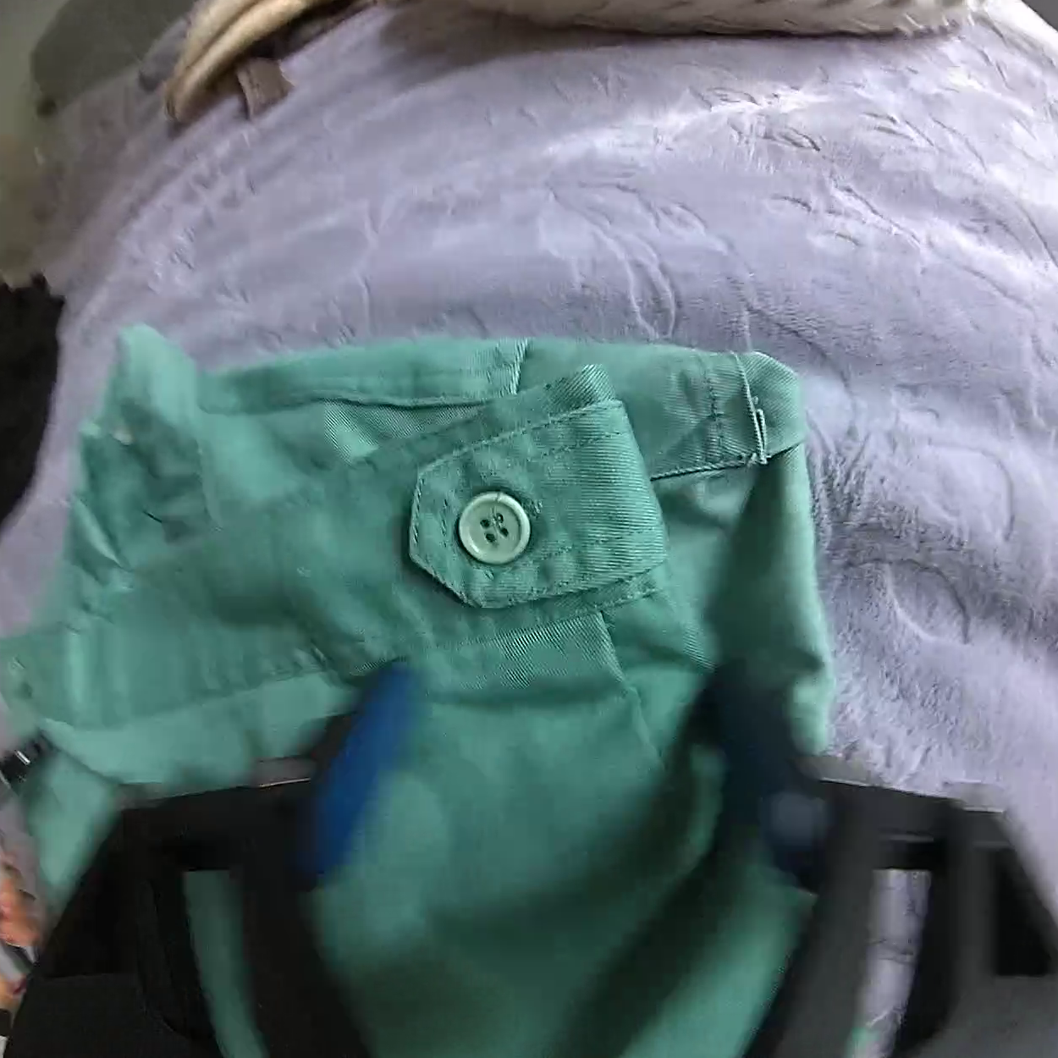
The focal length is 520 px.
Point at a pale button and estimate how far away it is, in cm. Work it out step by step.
Location: (494, 525)
Endpoints: (469, 503), (519, 554)
Apparent span = sqrt((519 - 469)^2 + (554 - 503)^2) = 71 px
True span: about 1.5 cm
Distance = focal length * true span / apparent span = 520 * 1.5 / 71 = 11.0 cm
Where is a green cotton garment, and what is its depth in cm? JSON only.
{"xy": [560, 780], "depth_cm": 10.4}
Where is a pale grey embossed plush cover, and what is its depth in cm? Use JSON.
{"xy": [998, 449], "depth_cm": 9.0}
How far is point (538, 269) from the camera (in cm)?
13.0
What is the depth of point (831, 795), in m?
0.06
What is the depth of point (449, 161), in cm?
16.3
